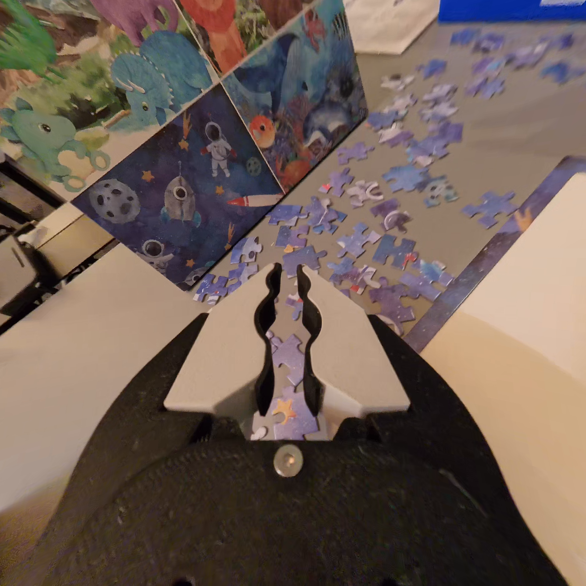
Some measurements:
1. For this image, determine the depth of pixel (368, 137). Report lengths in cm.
28.4 centimeters.
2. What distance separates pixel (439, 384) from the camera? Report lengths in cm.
7.0 centimeters.
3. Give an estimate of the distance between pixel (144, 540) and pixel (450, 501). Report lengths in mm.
53 millimeters.
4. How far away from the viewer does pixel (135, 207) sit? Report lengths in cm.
19.8 centimeters.
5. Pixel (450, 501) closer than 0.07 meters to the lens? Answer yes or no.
Yes.
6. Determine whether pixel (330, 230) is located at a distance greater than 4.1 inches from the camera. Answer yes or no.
Yes.
